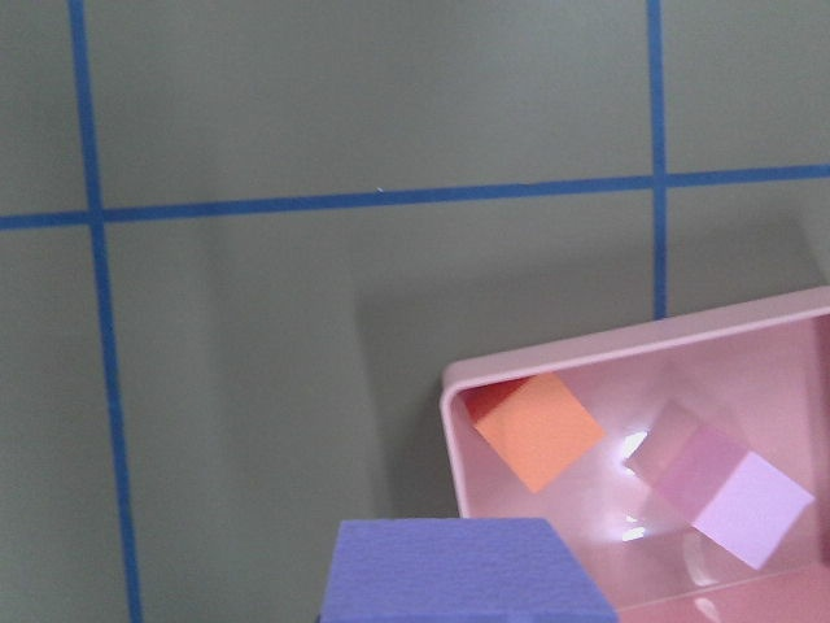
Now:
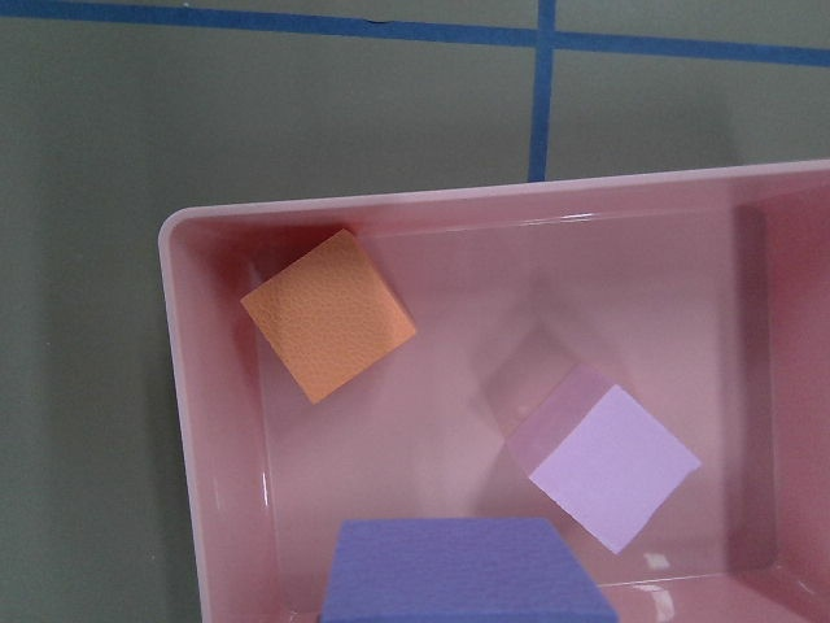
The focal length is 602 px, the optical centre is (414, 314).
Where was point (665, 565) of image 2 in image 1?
out of view
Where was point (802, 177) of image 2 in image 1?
out of view
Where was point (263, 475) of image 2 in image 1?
hidden
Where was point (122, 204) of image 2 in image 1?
[415, 378]
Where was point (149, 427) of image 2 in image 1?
hidden
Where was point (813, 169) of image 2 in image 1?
out of view
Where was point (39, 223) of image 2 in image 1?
[353, 403]
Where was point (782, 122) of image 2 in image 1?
out of view
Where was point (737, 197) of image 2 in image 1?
out of view
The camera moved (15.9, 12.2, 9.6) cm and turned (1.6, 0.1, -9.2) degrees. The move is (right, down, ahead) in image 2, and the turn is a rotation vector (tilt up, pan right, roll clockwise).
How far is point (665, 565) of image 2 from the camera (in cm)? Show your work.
Same point in image 1: out of view, so can't triangulate
Estimated depth ≈ 36.6 cm
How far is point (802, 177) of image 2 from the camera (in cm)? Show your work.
Same point in image 1: out of view, so can't triangulate
Estimated depth ≈ 26.9 cm
